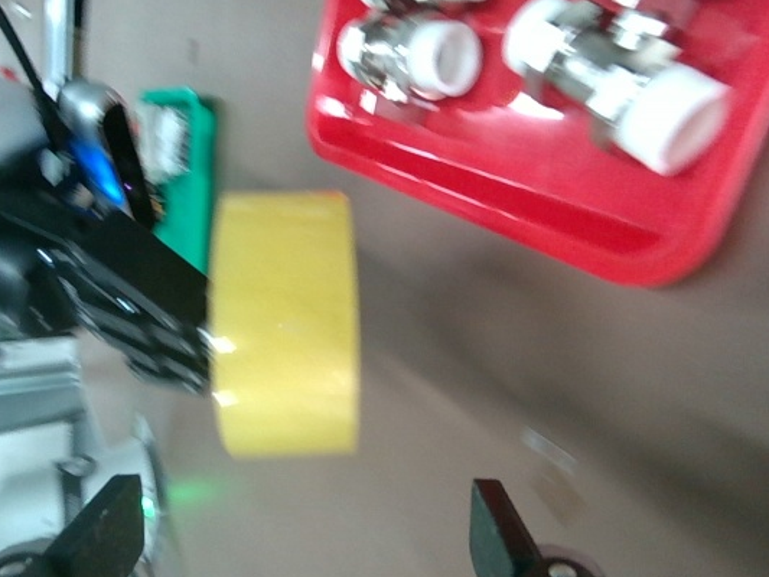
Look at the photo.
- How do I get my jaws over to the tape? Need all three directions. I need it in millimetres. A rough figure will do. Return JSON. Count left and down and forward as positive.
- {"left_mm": 11, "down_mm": -42, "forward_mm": 46}
